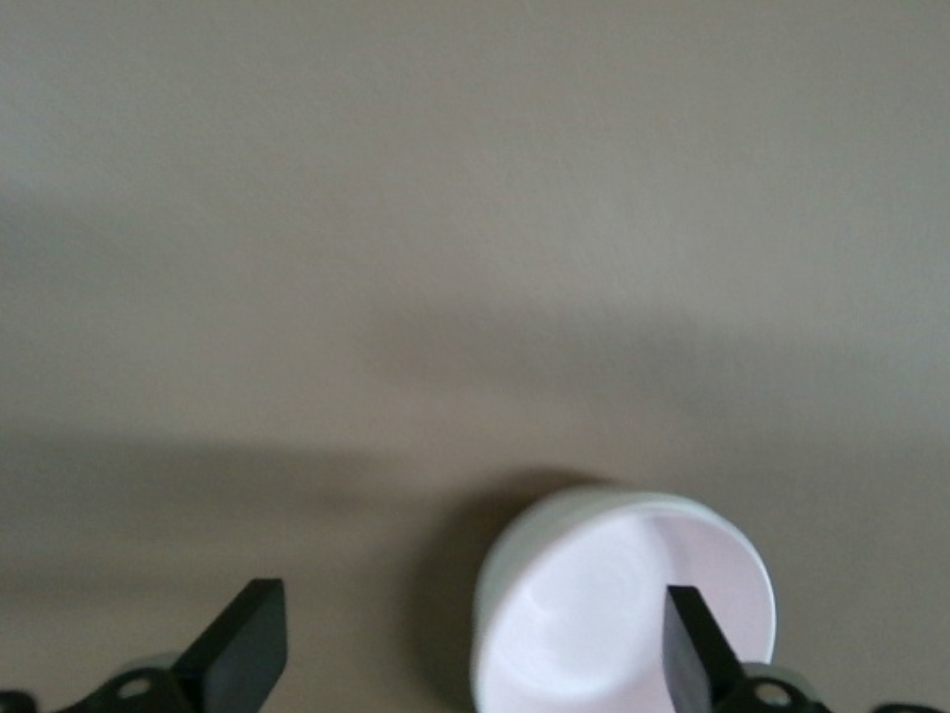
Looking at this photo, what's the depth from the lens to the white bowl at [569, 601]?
Roughly 10.4 inches.
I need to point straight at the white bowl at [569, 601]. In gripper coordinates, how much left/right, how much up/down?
Right 1.2 inches, down 1.5 inches.
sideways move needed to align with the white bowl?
Right 1.2 inches.
